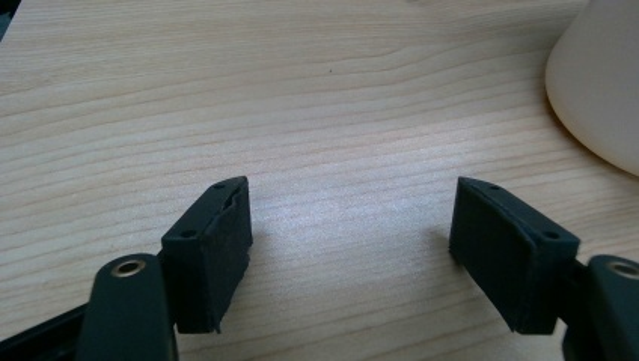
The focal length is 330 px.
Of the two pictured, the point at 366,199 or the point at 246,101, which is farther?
the point at 246,101

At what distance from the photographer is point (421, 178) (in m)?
0.119

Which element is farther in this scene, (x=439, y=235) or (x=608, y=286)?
(x=439, y=235)

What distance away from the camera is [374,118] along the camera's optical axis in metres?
0.132

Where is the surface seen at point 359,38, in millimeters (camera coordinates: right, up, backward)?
(19, 68, -157)

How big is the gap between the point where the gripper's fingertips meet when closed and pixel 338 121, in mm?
36

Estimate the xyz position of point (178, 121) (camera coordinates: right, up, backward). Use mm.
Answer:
(-57, 24, -132)

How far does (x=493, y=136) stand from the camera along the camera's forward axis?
0.128 meters

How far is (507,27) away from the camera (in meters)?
0.161

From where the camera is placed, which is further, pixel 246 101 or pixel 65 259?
pixel 246 101

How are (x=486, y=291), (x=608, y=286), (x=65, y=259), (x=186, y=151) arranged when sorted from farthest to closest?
(x=186, y=151) > (x=65, y=259) > (x=486, y=291) > (x=608, y=286)

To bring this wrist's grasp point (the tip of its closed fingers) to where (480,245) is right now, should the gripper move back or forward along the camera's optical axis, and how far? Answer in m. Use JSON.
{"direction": "back", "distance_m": 0.034}

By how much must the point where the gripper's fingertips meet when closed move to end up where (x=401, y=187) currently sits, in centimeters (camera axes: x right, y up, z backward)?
(2.0, 0.5, -0.3)

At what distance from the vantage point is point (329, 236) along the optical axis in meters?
0.108

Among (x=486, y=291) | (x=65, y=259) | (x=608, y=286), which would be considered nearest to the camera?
(x=608, y=286)

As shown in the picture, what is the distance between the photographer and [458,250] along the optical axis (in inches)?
3.85

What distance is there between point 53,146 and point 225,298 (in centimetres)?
10.5

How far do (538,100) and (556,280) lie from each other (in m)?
0.102

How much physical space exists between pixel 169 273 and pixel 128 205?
6.3 centimetres

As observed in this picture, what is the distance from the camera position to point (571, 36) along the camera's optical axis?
125 millimetres

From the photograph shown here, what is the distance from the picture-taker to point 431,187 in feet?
0.383

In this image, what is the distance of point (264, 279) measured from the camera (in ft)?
0.332

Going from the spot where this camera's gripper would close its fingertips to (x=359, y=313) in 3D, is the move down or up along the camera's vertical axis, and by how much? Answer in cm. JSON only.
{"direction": "down", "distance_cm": 3.2}

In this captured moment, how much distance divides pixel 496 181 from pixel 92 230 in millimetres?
141

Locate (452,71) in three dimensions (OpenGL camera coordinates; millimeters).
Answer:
(60, 49, -146)

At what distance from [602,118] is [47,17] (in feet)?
0.821

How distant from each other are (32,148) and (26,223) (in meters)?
0.033
